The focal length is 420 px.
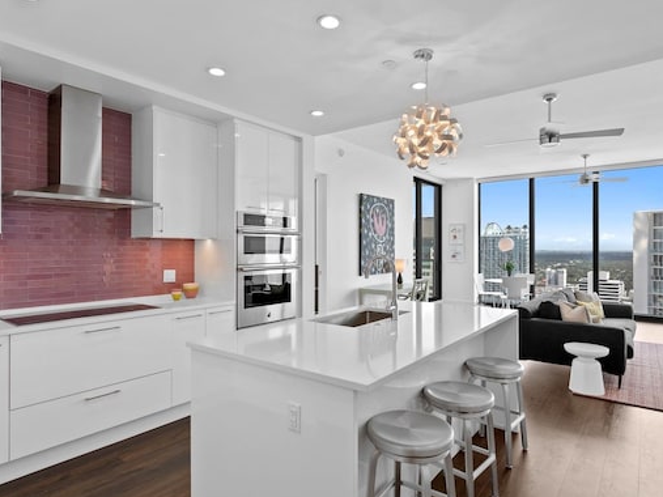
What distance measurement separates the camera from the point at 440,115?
2.51 m

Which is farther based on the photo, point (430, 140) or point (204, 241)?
point (204, 241)

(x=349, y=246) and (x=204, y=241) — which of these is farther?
(x=349, y=246)

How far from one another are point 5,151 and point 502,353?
389 cm

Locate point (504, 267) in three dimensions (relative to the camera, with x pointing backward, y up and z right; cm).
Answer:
(-887, -41, 372)

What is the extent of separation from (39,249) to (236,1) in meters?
2.34

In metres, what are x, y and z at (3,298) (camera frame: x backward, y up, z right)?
(-3.04, -0.35, -2.27)

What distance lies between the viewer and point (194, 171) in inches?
153

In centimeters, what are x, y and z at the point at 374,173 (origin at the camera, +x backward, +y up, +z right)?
(-641, 115, 67)

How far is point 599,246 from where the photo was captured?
7.71 metres

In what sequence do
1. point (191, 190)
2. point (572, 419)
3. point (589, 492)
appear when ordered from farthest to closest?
point (191, 190) > point (572, 419) > point (589, 492)

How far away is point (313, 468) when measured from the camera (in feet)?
5.58

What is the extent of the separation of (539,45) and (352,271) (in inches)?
152

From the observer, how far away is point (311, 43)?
8.46 feet

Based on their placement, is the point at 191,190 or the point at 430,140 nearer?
the point at 430,140

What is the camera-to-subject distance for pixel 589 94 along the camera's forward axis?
3.92m

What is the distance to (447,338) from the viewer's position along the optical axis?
2.20 meters

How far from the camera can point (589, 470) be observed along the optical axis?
252cm

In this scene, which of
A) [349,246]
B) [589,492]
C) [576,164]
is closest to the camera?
[589,492]

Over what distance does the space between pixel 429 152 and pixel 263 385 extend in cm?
163

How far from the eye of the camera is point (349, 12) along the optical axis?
222 centimetres

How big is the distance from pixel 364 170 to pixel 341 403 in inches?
193

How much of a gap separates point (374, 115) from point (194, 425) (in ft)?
9.82
